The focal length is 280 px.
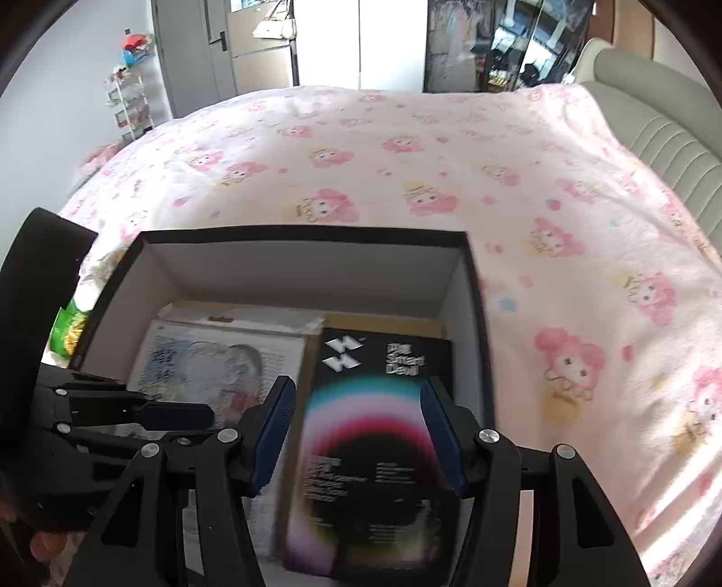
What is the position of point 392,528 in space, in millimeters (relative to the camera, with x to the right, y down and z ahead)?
(21, 138, 133)

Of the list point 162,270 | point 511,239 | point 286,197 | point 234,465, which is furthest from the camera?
point 286,197

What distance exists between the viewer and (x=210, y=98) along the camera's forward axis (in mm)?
1700

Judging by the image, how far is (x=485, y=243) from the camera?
311 mm

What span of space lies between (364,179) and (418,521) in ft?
1.40

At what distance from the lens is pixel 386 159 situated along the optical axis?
442 mm

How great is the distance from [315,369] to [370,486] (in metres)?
0.09

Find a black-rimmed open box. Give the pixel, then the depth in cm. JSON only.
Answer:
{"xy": [307, 237], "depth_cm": 19.4}

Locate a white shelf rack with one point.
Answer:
(129,109)

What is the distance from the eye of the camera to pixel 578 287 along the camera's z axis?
0.25 metres

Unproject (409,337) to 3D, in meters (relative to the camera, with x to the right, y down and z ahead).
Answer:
(0.038, 0.023, 0.208)

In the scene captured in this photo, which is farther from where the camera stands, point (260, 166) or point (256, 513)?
point (260, 166)

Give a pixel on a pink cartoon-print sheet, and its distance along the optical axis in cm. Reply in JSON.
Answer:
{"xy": [406, 158], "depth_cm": 44.6}

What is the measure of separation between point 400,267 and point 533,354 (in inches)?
5.79

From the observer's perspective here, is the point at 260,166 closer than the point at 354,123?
Yes

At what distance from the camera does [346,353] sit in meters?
0.20

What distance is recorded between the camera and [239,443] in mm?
72

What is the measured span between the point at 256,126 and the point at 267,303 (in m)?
0.60

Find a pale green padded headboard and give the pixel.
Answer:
(654, 136)

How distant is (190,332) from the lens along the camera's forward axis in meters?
0.22

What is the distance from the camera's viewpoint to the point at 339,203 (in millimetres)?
360
